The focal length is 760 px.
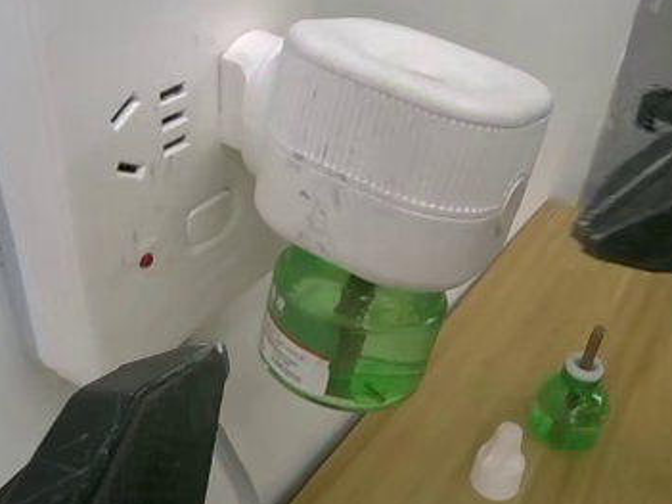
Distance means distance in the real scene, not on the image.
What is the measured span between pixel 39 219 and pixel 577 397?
1.053ft

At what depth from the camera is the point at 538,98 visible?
151 millimetres

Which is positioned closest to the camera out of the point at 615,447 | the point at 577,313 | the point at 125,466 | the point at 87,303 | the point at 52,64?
the point at 125,466

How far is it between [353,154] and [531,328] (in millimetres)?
390

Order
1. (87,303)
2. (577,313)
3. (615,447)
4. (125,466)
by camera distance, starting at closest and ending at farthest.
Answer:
(125,466) < (87,303) < (615,447) < (577,313)

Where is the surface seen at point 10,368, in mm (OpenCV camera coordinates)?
(-82, 30, 201)

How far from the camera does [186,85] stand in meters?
0.178

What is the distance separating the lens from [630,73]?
2.389 feet

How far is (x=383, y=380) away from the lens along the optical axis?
0.594ft

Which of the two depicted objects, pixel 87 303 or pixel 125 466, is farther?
pixel 87 303

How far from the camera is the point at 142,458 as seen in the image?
7.6 centimetres

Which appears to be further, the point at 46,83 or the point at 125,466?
the point at 46,83

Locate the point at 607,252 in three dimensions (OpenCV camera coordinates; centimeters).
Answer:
(5.4, 0.0, 14.6)

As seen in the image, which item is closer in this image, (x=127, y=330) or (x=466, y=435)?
(x=127, y=330)

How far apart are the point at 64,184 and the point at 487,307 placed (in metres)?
0.408

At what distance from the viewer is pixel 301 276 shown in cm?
17.3

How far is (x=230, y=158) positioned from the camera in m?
0.204

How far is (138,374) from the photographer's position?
87 mm

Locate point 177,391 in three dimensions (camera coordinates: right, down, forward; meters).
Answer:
(-0.018, 0.016, 0.086)

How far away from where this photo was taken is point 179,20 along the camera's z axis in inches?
6.63

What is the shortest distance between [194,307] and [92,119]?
0.229 ft

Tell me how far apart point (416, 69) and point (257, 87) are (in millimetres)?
43

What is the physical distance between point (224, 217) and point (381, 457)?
0.771 ft
